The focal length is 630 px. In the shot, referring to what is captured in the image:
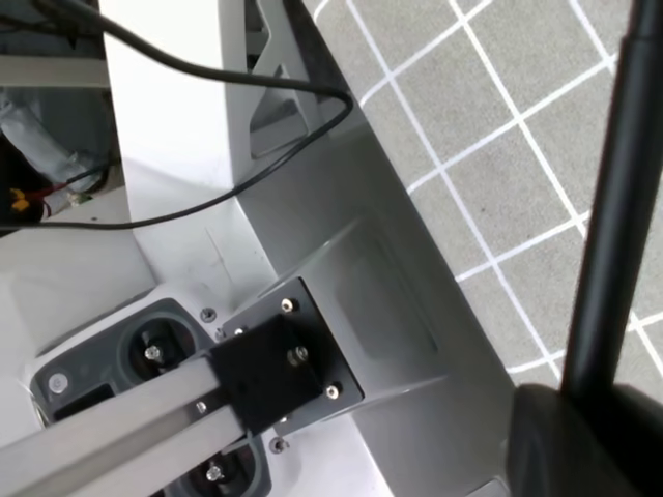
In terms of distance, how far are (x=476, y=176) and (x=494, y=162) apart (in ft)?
0.035

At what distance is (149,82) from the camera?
460mm

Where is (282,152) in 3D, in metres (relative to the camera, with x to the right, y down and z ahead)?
(-0.033, -0.098, 0.540)

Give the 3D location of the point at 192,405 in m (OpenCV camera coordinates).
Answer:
(-0.061, 0.066, 0.302)

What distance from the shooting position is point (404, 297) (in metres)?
0.544

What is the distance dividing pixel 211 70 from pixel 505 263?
0.243 meters

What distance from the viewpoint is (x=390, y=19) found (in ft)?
0.967

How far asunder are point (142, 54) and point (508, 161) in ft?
0.924

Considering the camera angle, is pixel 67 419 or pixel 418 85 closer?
pixel 67 419

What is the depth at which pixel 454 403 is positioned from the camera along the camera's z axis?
0.538 m

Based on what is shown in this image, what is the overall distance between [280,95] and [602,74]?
303mm

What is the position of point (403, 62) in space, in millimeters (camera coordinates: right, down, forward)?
(39, -96, 296)

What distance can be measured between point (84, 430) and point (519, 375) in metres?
0.194

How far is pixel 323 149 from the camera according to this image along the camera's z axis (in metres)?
0.570

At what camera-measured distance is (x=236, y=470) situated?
458 millimetres

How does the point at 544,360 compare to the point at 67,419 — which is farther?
the point at 544,360

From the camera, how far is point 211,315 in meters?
0.467

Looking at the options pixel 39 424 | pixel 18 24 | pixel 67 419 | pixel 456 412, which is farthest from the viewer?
pixel 18 24

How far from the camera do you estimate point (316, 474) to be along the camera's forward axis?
50.0cm

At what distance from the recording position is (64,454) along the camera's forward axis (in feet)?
0.786

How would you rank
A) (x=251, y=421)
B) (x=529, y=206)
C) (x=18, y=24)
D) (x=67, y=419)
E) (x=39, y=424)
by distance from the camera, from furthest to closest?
(x=18, y=24), (x=39, y=424), (x=251, y=421), (x=529, y=206), (x=67, y=419)

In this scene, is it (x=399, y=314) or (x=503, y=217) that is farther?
(x=399, y=314)

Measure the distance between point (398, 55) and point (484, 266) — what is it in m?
0.107
